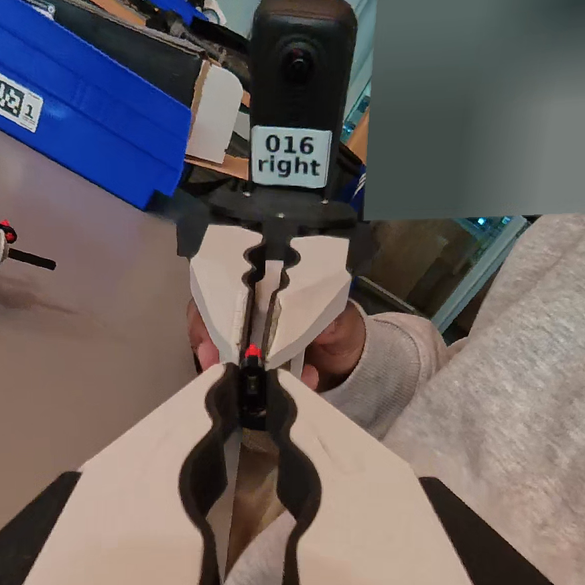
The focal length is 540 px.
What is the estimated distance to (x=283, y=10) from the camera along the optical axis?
26.3 cm

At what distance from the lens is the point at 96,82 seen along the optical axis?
504 millimetres

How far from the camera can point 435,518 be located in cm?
8.1

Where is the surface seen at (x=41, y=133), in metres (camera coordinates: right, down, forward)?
(-0.228, -0.132, 0.522)

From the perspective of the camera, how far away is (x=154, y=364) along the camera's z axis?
1.051 feet

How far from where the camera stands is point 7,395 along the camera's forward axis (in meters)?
0.229

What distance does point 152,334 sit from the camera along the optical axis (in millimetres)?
351

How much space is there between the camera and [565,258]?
0.944ft

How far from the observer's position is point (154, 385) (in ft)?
0.986

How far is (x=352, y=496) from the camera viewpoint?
85 millimetres
